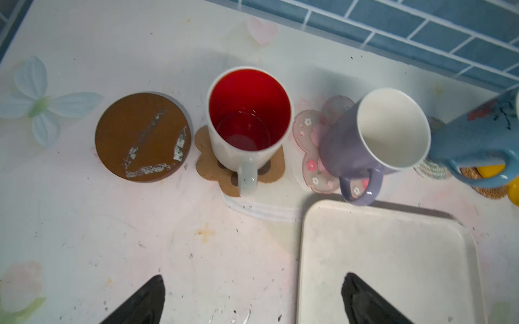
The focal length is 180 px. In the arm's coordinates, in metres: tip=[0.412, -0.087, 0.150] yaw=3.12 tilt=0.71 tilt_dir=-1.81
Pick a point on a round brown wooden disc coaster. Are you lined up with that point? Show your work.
Round brown wooden disc coaster: pixel (143, 132)
Spot straight below the gripper: (231, 245)
Offset right in the picture: about -0.112 m
Offset up in the picture: about 0.130 m
Picture right, in the arm's axes = (cos(yaw), sin(yaw)) = (cos(3.12), sin(3.12)) = (-1.000, 0.022)
Picture up, in the arm's axes = (-sin(yaw), cos(yaw)) = (-0.022, -1.000)
Move = offset right * picture right + offset up * picture up = -0.112 * (-1.000, 0.022) + 0.130 * (-0.022, -1.000) = (0.109, -0.132) m
Goal = tip + move = (0.412, -0.087) + (0.109, -0.132) = (0.521, -0.219) m
Length of the move = sqrt(0.109^2 + (-0.132)^2) = 0.171 m
Lined up (within 0.02 m)? 0.171 >= 0.02, so no
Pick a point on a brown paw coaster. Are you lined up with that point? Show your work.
Brown paw coaster: pixel (211, 170)
Spot straight below the gripper: (231, 245)
Offset right in the picture: about -0.028 m
Offset up in the picture: about 0.088 m
Picture right, in the arm's axes = (cos(yaw), sin(yaw)) = (cos(3.12), sin(3.12)) = (-1.000, 0.022)
Picture up, in the arm's axes = (-sin(yaw), cos(yaw)) = (-0.022, -1.000)
Move = offset right * picture right + offset up * picture up = -0.028 * (-1.000, 0.022) + 0.088 * (-0.022, -1.000) = (0.026, -0.089) m
Goal = tip + move = (0.412, -0.087) + (0.026, -0.089) = (0.438, -0.176) m
Length of the move = sqrt(0.026^2 + (-0.089)^2) = 0.093 m
Lined up (within 0.02 m)? 0.093 >= 0.02, so no
